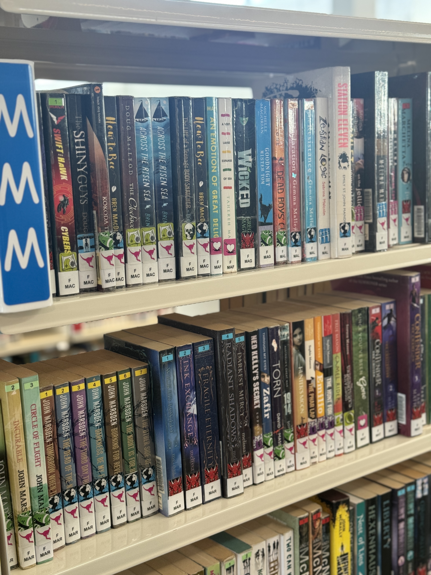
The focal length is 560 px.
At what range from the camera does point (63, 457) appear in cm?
83

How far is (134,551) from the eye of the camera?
852 millimetres

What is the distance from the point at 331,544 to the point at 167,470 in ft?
1.55

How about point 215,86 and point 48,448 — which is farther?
point 215,86

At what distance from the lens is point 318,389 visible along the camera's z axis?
1095mm

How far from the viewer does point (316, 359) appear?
1088mm

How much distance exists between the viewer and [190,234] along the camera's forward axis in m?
0.88

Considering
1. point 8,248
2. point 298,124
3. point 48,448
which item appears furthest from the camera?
point 298,124

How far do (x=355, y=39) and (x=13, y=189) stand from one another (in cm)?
84

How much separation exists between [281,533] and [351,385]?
0.32 m

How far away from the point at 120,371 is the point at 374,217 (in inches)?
22.4

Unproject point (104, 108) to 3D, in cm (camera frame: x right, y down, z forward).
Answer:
(-16, -25, 79)

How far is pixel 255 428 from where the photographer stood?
100cm

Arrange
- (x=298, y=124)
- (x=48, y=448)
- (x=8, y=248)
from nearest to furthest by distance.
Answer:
1. (x=8, y=248)
2. (x=48, y=448)
3. (x=298, y=124)

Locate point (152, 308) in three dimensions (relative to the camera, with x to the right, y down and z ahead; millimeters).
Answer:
(-93, 30, 826)

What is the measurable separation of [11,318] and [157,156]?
1.07 feet

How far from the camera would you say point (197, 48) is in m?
1.23

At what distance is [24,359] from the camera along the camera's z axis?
316 cm

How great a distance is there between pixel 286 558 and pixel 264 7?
98 centimetres

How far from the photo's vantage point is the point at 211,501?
3.17ft

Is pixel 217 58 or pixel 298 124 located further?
pixel 217 58

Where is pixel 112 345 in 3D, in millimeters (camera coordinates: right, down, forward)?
(-185, 103, 1014)

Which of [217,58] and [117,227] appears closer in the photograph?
[117,227]
